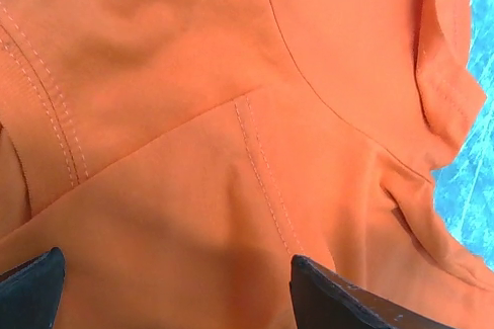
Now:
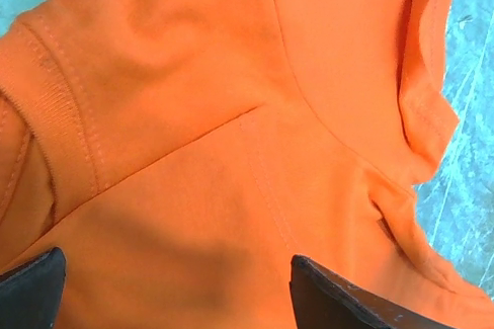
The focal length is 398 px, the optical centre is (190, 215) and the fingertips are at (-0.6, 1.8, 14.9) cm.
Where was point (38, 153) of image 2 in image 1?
[8, 140]
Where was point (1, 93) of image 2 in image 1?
out of view
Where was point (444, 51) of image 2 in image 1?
[471, 17]
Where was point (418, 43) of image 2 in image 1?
[436, 12]
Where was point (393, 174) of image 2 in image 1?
[408, 159]
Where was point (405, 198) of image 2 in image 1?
[422, 185]
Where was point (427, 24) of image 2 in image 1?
out of view
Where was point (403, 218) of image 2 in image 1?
[420, 206]
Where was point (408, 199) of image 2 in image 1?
[425, 186]
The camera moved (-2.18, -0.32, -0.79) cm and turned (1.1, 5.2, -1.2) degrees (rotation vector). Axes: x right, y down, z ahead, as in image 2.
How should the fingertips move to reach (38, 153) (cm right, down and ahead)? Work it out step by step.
In image 1: (8, 140)
Lens distortion: small
Corrected for the turn = (8, 140) rotated by (-1.1, -5.2, 1.2) degrees = (-35, 140)
Parallax in x = -35 - 38 = -73 px
Pixels from centre = -35 - 190 = -225 px
Depth = (focal length * move right - pixels from centre * move ahead) / parallax = (398 * (-2.18) - (-225) * (-0.79)) / (-73) = (-867.64 - 177.75) / (-73) = -1045.39 / (-73) = 14.3 cm
Right of the camera = (x - centre x) * depth / focal length = (38 - 190) * 14.3 / 398 = -5.5 cm
Down from the camera = (y - centre y) * depth / focal length = (153 - 215) * 14.3 / 398 = -2.2 cm
Offset = (right, down, depth) - fingertips = (-5.5, -2.2, 14.3) - (-0.6, 1.8, 14.9) = (-4.9, -4.0, -0.6) cm
Between the fingers? no
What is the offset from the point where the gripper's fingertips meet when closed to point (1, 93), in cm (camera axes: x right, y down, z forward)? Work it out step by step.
In image 1: out of view, so can't triangulate
Depth: about 13.4 cm
Right of the camera = (x - centre x) * depth / focal length = (1 - 190) * 13.4 / 398 = -6.4 cm
Down from the camera = (y - centre y) * depth / focal length = (93 - 215) * 13.4 / 398 = -4.1 cm
Offset = (right, down, depth) - fingertips = (-6.4, -4.1, 13.4) - (-0.6, 1.8, 14.9) = (-5.8, -5.9, -1.5) cm
Between the fingers? no
